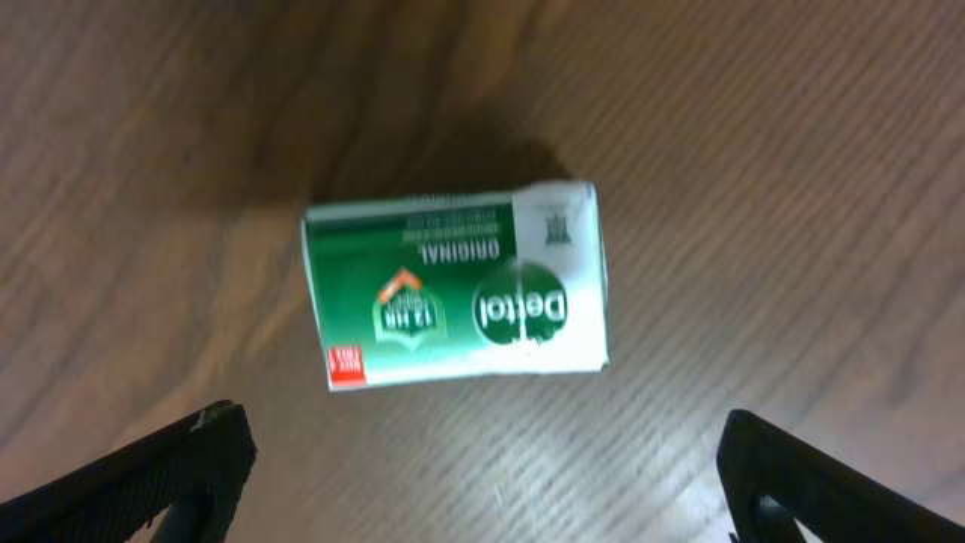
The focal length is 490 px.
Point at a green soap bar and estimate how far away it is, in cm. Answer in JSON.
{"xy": [457, 279], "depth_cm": 14.2}
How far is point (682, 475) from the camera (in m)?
0.180
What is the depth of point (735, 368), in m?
0.174
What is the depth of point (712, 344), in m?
0.173
